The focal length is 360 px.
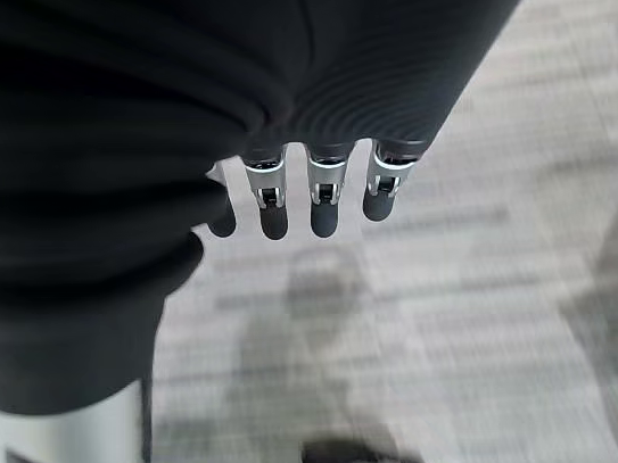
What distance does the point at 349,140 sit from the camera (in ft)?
0.304

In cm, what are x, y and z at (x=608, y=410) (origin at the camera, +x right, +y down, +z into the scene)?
(44.2, 26.4, 53.4)

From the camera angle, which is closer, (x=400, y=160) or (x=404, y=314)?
(x=400, y=160)

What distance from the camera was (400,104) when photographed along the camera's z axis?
8.2cm

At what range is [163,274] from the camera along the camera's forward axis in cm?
6.0

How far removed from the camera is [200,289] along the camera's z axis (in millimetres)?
649

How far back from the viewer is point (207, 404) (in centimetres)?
58.9

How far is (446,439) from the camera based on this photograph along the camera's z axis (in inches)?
21.34

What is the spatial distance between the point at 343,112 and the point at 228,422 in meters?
0.617

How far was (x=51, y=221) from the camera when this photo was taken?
4.5 centimetres

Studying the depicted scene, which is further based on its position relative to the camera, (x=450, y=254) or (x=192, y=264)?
(x=450, y=254)

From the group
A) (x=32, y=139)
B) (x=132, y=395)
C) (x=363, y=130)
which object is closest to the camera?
(x=32, y=139)

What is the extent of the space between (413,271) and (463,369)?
168mm

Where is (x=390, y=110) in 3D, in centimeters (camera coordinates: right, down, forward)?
(1.9, -2.8, 8.4)

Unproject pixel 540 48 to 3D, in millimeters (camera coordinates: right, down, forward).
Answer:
(437, -347, 703)

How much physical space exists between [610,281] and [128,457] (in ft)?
2.355

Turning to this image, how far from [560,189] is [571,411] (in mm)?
348

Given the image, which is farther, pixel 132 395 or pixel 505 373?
pixel 505 373

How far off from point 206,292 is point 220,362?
0.124m

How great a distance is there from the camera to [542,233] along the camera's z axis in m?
0.603

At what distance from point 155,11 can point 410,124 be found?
0.209ft

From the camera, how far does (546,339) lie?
1.858 ft

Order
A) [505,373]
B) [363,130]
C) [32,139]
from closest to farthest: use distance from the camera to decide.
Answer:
[32,139], [363,130], [505,373]
